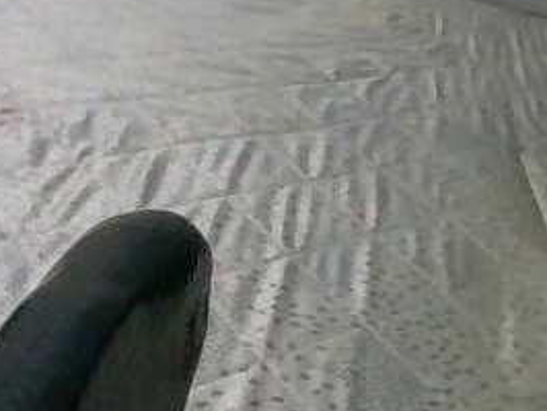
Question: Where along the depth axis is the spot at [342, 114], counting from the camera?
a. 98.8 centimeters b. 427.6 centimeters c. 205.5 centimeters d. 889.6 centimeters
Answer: a

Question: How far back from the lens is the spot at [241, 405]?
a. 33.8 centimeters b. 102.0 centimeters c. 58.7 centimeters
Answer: c

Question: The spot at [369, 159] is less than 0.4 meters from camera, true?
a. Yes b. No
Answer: b

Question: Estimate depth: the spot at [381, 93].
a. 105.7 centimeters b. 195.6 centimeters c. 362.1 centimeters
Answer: a

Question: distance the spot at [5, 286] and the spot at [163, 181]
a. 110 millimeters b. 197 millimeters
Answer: b

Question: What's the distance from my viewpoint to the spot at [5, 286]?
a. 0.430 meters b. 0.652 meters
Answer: b

